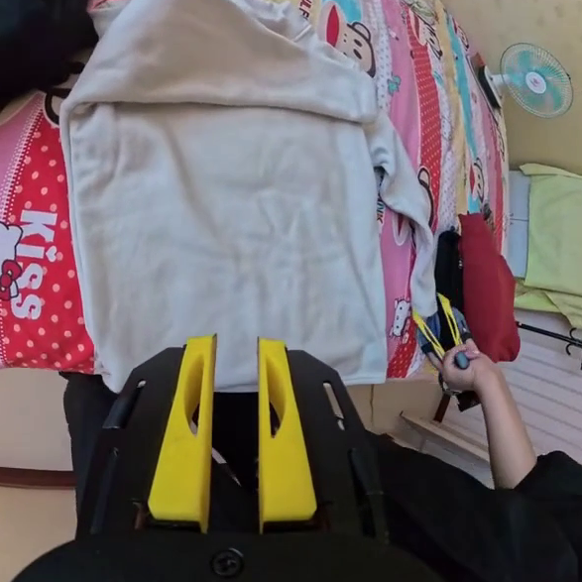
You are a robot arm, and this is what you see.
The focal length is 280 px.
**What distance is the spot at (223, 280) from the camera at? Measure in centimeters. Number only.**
30.8

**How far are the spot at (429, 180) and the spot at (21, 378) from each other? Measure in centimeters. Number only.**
126.0

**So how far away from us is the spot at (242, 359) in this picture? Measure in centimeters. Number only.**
33.1

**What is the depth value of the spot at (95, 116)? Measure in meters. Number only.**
0.196

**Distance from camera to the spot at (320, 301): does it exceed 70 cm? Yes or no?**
no

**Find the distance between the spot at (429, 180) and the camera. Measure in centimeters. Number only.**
61.4

